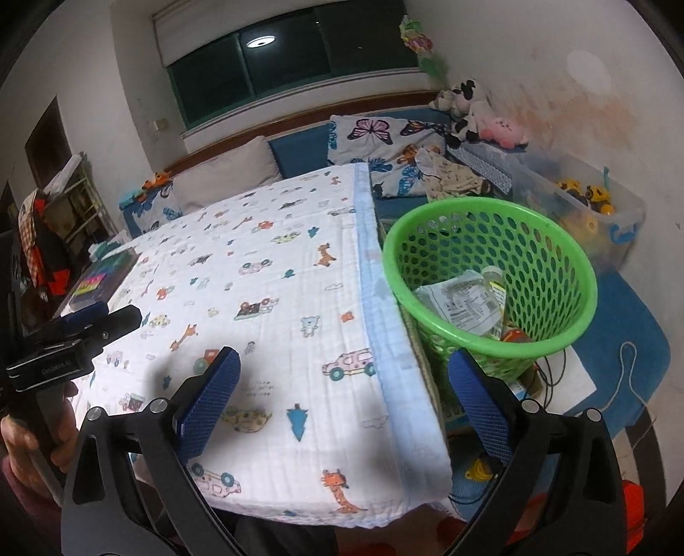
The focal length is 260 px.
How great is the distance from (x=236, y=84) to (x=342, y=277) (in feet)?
7.401

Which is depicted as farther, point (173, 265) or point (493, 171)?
point (493, 171)

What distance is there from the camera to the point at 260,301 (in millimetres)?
307

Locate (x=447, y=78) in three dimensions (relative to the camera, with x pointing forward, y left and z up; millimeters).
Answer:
(1280, -680, 1298)

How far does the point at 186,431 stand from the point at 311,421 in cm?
14.1

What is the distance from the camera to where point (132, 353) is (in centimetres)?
28.2

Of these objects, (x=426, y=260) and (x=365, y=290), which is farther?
(x=426, y=260)

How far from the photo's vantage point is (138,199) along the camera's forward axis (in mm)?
1337

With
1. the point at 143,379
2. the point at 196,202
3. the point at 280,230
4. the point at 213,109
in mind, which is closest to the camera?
the point at 143,379

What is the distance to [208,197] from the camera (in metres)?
1.204

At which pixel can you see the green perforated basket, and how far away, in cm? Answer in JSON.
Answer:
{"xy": [552, 274], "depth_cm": 29.5}

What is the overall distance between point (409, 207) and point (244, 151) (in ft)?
2.849

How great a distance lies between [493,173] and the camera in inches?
34.91

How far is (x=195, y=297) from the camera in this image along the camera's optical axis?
34.6 centimetres

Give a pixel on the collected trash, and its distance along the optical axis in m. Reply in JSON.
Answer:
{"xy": [464, 300], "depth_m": 0.305}

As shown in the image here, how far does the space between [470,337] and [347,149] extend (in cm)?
118.6

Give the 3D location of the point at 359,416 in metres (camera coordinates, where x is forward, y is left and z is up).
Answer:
(0.179, -0.012, -0.106)

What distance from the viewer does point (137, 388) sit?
23.2cm

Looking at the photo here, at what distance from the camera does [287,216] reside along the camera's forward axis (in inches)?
18.81
